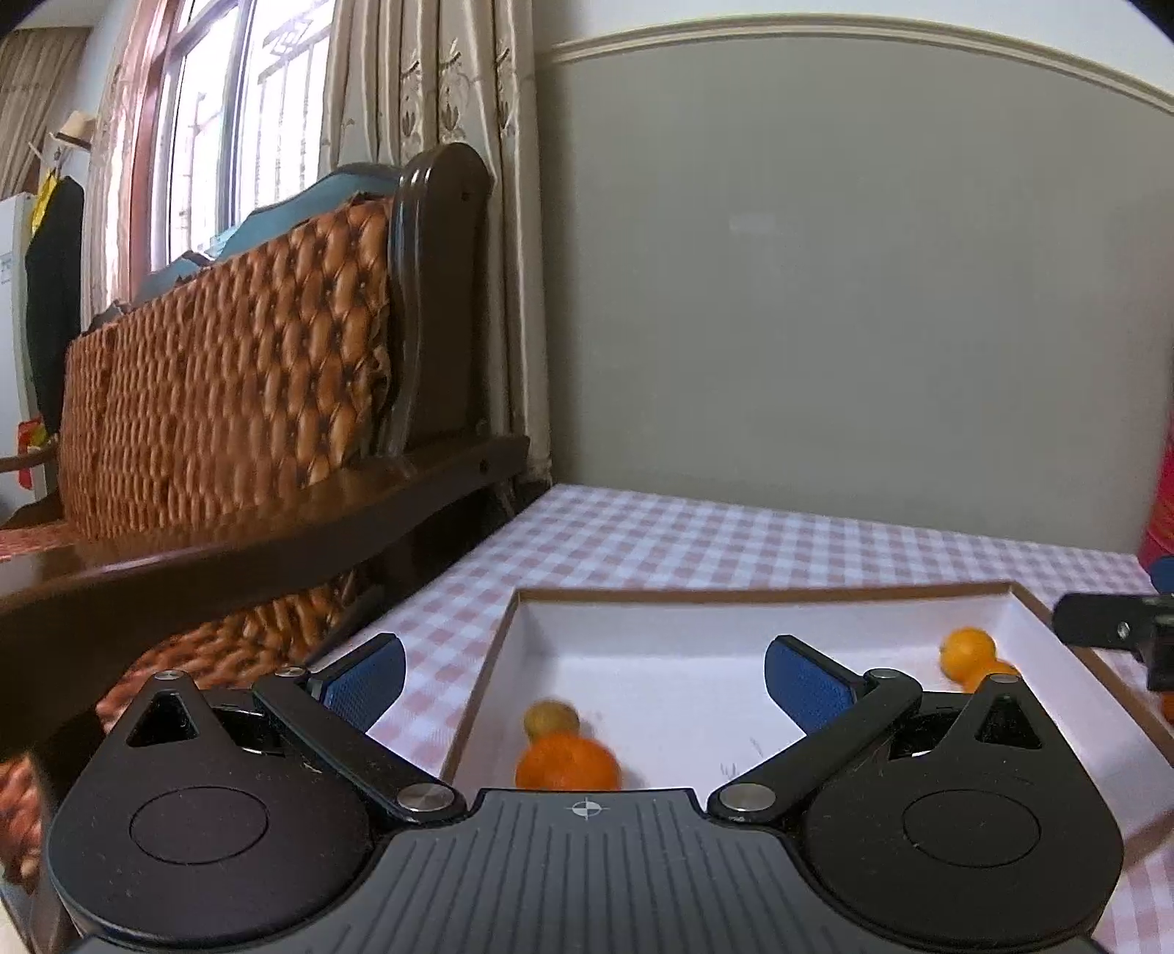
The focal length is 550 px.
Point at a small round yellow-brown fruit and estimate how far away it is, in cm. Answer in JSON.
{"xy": [548, 717], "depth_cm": 23.0}
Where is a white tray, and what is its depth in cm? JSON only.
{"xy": [662, 674], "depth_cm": 29.2}
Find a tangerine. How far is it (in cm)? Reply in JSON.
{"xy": [560, 763], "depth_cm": 18.9}
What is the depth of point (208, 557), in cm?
25.6
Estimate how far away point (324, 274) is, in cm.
50.8
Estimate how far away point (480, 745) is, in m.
0.207
